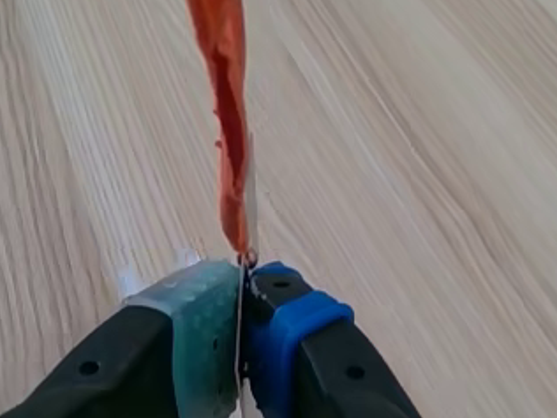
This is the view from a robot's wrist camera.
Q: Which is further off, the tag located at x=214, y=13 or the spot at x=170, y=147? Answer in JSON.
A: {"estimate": "spot at x=170, y=147"}
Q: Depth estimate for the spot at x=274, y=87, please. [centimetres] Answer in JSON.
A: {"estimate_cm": 40.9}
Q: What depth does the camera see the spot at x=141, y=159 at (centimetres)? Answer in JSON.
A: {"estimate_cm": 36.7}
